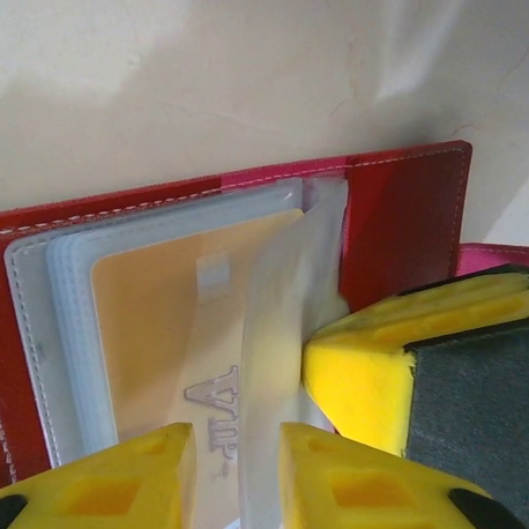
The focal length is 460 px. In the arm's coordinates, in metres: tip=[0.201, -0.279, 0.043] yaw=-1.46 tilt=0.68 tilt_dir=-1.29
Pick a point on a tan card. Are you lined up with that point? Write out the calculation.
Tan card: at (168, 297)
Going straight down, the gripper lands at: (189, 406)
Error right in the picture ≈ -0.004 m
Error up in the picture ≈ 0.029 m
Picture right, in the arm's axes = (cos(yaw), sin(yaw)) = (cos(-1.46), sin(-1.46)) = (0.111, -0.994)
Picture up, in the arm's axes = (-sin(yaw), cos(yaw)) = (0.994, 0.111)
Move = error right × picture right + error up × picture up = -0.004 × (0.111, -0.994) + 0.029 × (0.994, 0.111) = (0.028, 0.007) m
Target = tip + move = (0.201, -0.279) + (0.028, 0.007) = (0.229, -0.272) m
Length of the move = √(0.028² + 0.007²) = 0.029 m
Lined up (within 0.02 m)? 0.029 ≥ 0.02, so no
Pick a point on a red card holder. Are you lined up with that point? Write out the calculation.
Red card holder: at (407, 193)
Going straight down, the gripper lands at: (189, 406)
Error right in the picture ≈ 0.087 m
Error up in the picture ≈ 0.040 m
Picture right, in the arm's axes = (cos(yaw), sin(yaw)) = (cos(-1.46), sin(-1.46)) = (0.111, -0.994)
Picture up, in the arm's axes = (-sin(yaw), cos(yaw)) = (0.994, 0.111)
Move = error right × picture right + error up × picture up = 0.087 × (0.111, -0.994) + 0.040 × (0.994, 0.111) = (0.049, -0.082) m
Target = tip + move = (0.201, -0.279) + (0.049, -0.082) = (0.250, -0.361) m
Length of the move = √(0.049² + (-0.082)²) = 0.096 m
Lined up (within 0.02 m)? 0.096 ≥ 0.02, so no
